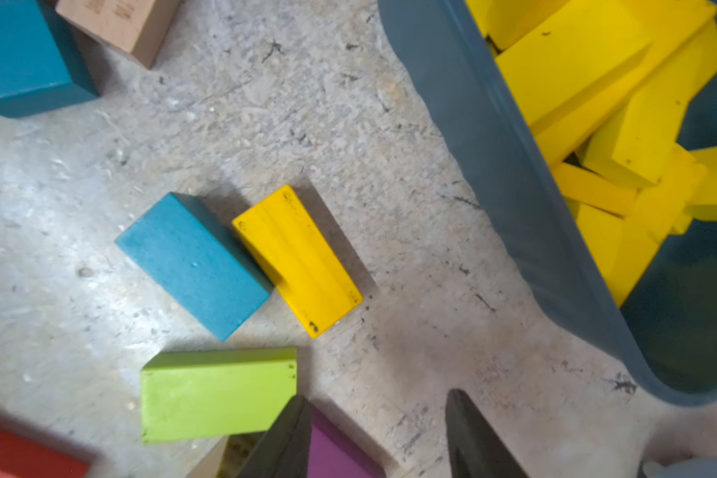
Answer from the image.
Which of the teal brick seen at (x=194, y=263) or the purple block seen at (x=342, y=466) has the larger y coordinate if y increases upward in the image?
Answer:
The teal brick.
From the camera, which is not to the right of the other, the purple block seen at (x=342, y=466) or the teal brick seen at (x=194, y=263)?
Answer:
The teal brick.
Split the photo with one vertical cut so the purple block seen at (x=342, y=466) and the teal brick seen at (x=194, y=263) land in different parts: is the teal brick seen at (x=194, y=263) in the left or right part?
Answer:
Left.
